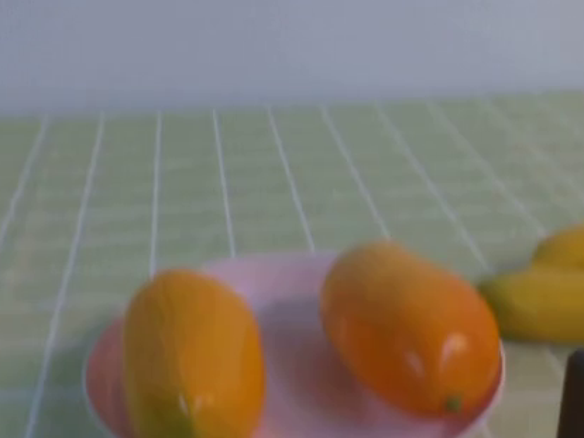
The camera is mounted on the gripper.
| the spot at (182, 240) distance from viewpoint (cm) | 56.2 |
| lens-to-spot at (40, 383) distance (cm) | 42.3 |
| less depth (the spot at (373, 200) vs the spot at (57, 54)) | spot at (373, 200) |
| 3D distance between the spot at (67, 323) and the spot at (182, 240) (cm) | 11.2 |
